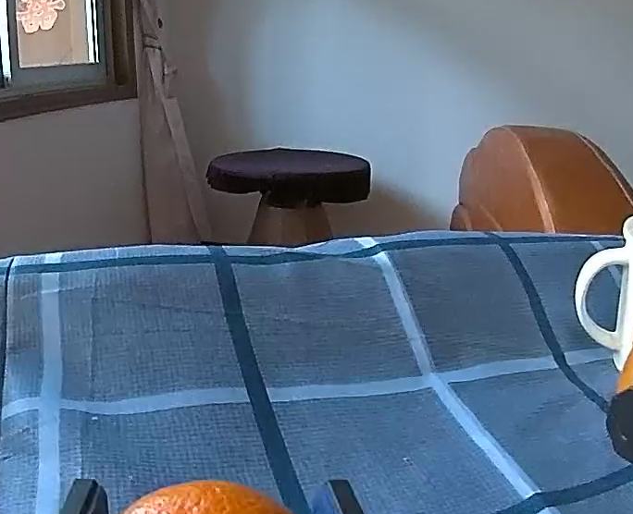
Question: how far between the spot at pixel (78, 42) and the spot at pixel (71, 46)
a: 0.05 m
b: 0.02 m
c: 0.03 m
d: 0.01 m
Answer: a: 0.05 m

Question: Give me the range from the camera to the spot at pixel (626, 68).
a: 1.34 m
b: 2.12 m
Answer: b: 2.12 m

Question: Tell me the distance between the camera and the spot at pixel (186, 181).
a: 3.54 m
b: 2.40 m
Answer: b: 2.40 m

